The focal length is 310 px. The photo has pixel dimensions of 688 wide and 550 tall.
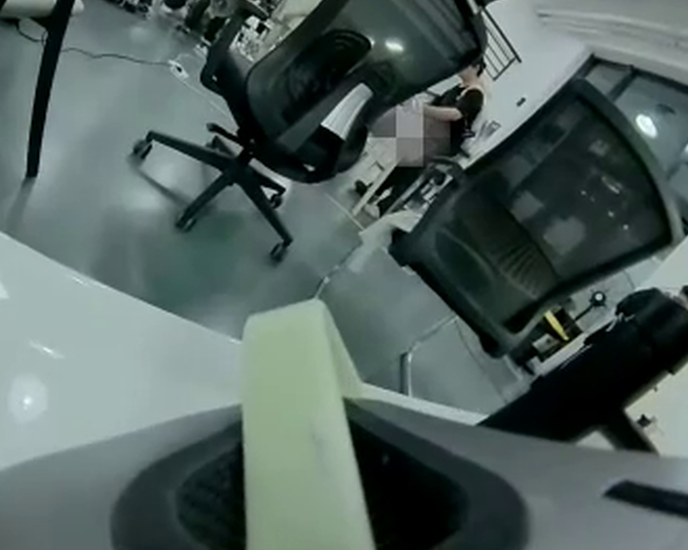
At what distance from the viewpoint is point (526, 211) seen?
0.716m

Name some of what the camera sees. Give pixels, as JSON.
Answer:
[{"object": "soap dish", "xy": [305, 453]}]

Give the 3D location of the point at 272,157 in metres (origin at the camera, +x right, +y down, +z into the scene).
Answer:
(-0.201, -0.333, 0.833)

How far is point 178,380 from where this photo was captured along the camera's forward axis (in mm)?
122

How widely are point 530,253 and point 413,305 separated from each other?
3.562 feet

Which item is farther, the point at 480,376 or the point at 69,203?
the point at 480,376

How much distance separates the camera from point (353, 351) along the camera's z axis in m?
1.098

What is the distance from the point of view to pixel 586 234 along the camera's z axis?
68.3cm

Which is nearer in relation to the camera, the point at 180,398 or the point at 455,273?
the point at 180,398

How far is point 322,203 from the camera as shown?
74.82 inches

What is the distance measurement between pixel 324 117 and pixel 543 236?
25.37 inches

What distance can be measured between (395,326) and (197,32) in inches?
163.44

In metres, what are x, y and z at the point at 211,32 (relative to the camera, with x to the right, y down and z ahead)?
(-1.646, -3.091, 3.106)

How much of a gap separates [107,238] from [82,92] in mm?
807

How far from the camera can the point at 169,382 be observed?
0.119m

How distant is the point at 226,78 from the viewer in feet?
2.427

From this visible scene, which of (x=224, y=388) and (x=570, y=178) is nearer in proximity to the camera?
(x=224, y=388)

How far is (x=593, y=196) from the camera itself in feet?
2.043
